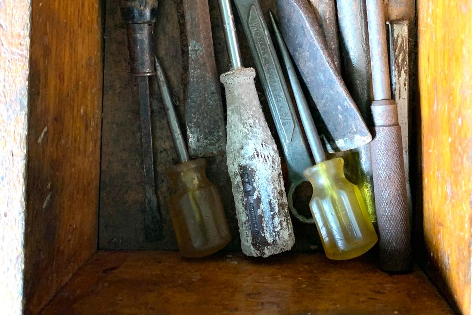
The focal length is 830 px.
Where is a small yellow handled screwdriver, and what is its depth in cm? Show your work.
Location: (329, 184)
Endpoints: (271, 16), (354, 256)
Size in pixels = √((354 − 271)² + (256 − 16)²) = 254 px
True size ≈ 11.3 cm
Distance from the camera = focal length × true size / size in pixels = 830 × 11.3 / 254 = 36.9 cm
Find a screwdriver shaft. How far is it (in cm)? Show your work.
Location: (148, 163)
Endpoints: (143, 75), (153, 239)
Size in pixels = √((153 − 143)² + (239 − 75)²) = 164 px
True size ≈ 7.7 cm
Distance from the camera = focal length × true size / size in pixels = 830 × 7.7 / 164 = 39.0 cm
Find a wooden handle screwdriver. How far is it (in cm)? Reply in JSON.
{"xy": [249, 132], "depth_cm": 36.5}
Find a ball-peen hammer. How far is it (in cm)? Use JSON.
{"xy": [382, 105], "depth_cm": 37.0}
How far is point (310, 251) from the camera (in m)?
0.390
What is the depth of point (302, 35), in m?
0.378
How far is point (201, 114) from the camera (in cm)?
37.7
